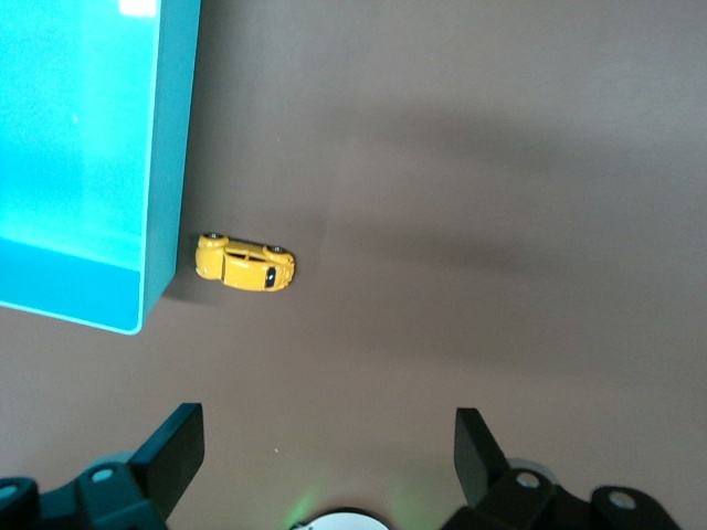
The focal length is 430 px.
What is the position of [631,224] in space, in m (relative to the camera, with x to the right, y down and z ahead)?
(0.288, -0.047, 0.446)

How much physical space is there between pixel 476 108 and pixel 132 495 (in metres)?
0.40

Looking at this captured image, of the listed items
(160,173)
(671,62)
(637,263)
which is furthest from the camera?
(637,263)

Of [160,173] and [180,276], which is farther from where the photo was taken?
[180,276]

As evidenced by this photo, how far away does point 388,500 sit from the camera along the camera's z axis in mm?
629

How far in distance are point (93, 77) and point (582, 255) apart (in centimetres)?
52.4

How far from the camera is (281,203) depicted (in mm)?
446

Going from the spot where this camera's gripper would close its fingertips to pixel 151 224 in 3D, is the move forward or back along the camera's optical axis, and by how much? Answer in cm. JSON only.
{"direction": "forward", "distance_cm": 20.1}

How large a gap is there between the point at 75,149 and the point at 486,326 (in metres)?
0.48

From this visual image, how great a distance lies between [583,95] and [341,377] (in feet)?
1.32

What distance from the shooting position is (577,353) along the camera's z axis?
0.52m

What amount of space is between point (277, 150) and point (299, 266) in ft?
0.42

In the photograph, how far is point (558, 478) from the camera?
0.60m

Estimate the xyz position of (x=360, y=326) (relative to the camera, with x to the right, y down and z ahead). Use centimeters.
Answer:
(0.4, 6.7, 50.5)

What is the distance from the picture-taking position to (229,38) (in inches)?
15.04

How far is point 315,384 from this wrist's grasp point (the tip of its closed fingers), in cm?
38.9

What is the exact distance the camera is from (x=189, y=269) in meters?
0.48

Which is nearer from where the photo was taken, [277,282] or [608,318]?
[277,282]

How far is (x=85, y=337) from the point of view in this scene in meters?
0.52

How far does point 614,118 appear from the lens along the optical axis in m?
0.40

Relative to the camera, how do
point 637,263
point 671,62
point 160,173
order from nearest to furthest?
point 160,173 < point 671,62 < point 637,263

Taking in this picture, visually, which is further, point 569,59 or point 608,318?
point 608,318

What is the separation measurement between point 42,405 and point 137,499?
2.010 ft

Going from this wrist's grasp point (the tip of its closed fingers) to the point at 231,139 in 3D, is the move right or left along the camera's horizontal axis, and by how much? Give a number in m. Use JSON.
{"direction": "left", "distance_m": 0.113}

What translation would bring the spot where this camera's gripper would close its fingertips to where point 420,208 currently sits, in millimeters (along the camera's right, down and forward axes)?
(76, -126, 280)

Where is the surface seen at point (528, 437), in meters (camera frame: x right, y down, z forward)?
(0.230, 0.226, 0.571)

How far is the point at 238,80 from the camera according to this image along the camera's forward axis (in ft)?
1.30
